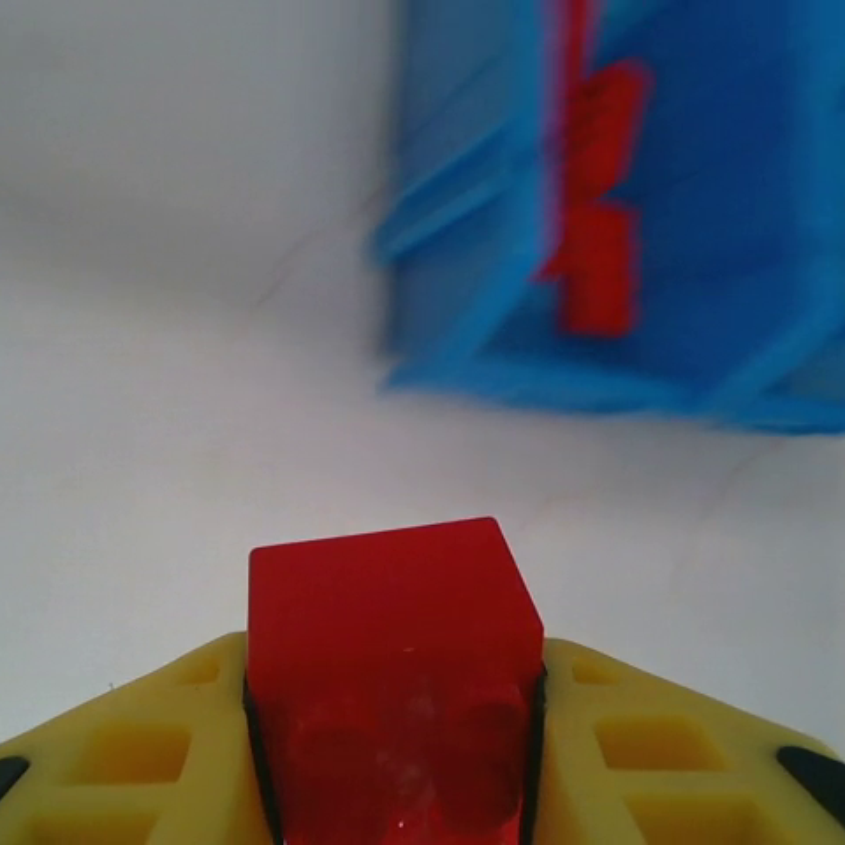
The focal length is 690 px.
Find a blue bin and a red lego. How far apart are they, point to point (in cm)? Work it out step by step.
Blue bin: pixel (789, 185), depth ≈ 27.9 cm
Red lego: pixel (395, 641), depth ≈ 7.3 cm
Offset across the image ≈ 20.1 cm
Depth offset = 27.9 - 7.3 = 20.6 cm
Distance = sqrt(offset across the image^2 + depth offset^2) = sqrt(20.1^2 + 20.6^2) = 28.8 cm
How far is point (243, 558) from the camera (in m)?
0.272
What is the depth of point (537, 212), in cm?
20.6
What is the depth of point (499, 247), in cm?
21.4
